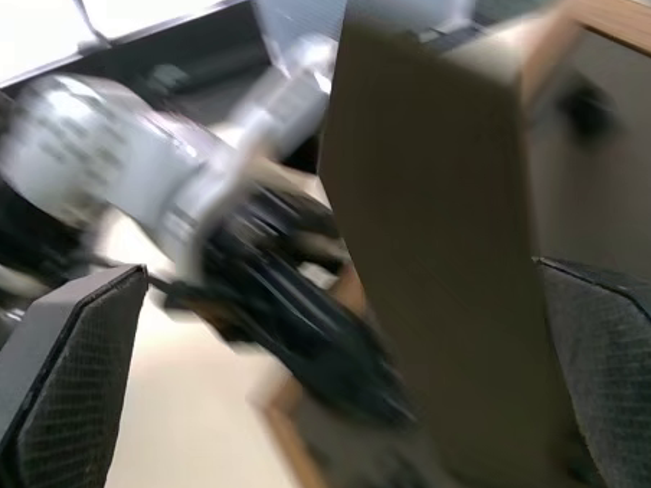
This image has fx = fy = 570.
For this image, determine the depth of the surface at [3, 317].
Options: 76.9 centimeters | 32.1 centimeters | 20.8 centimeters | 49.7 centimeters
32.1 centimeters
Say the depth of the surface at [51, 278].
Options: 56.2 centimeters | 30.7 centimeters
30.7 centimeters
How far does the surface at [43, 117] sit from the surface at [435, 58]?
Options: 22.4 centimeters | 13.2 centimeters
22.4 centimeters
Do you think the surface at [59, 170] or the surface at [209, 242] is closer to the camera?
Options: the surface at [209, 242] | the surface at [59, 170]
the surface at [209, 242]
